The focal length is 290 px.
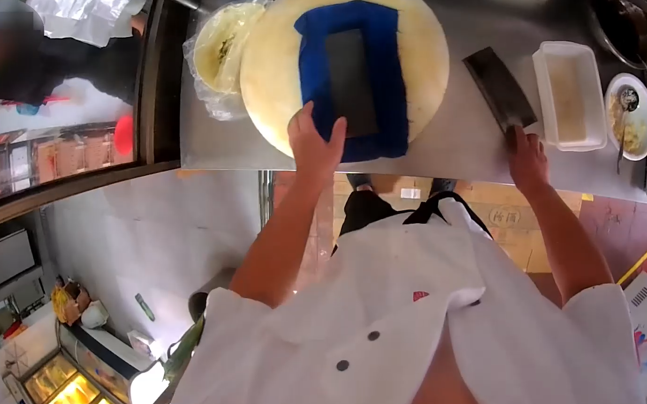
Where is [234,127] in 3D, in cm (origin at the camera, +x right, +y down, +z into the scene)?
(-24.9, -20.4, 75.3)

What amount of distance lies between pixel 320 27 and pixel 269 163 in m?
0.373

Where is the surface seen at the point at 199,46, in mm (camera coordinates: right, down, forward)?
(-329, -396, 610)

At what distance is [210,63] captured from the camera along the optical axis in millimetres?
658

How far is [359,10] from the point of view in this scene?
511 millimetres

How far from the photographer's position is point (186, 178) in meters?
1.672

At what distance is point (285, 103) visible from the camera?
611 millimetres

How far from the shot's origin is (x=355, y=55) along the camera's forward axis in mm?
519

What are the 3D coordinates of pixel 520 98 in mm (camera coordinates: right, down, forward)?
(449, -251, 526)

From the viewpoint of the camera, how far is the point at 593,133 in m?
0.488

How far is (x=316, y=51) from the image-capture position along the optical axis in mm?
552

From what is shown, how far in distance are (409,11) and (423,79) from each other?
0.526 ft

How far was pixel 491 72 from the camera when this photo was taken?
540mm

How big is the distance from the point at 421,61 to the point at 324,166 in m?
0.300

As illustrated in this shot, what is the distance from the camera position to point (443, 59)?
0.507m
